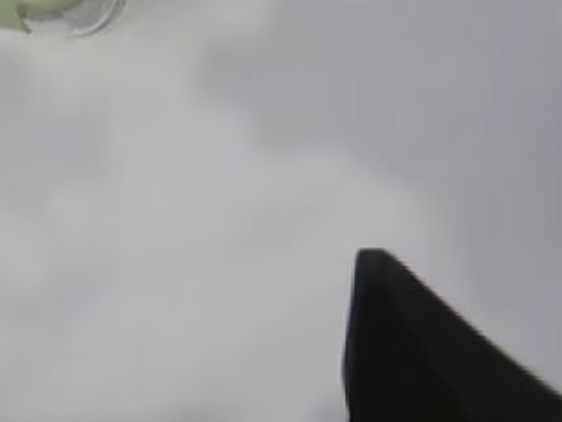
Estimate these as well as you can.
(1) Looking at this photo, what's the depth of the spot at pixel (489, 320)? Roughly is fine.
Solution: approximately 33 cm
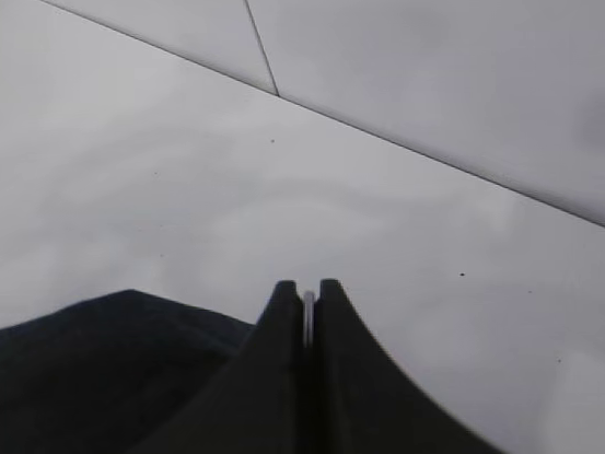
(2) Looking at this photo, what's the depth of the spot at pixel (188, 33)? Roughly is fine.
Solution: approximately 42 cm
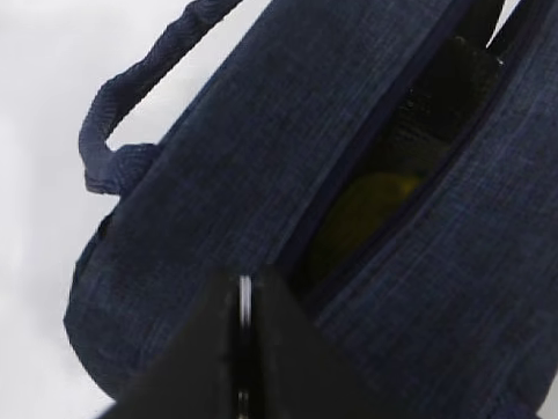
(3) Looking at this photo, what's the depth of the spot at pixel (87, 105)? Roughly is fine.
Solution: approximately 44 cm
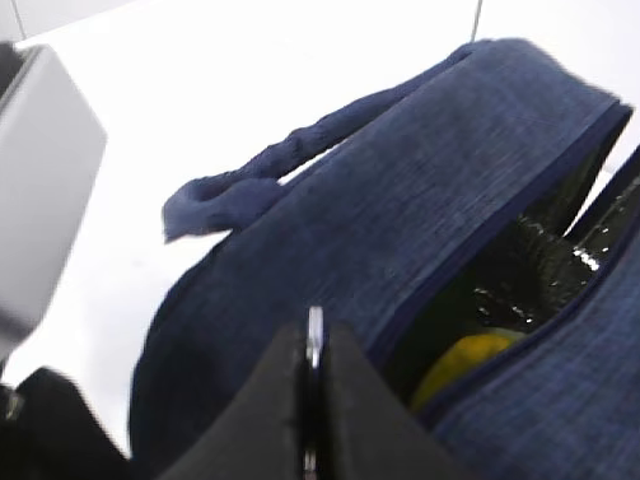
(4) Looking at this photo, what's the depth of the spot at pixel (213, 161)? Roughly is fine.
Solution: approximately 50 cm
